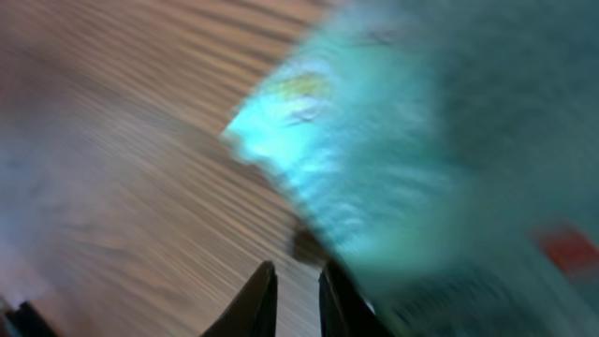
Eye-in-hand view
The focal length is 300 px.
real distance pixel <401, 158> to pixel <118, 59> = 11.7 cm.
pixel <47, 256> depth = 25.2 cm.
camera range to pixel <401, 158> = 7.6 cm.
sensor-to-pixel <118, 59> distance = 12.2 cm.
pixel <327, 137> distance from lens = 8.5 cm.
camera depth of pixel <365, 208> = 8.6 cm.
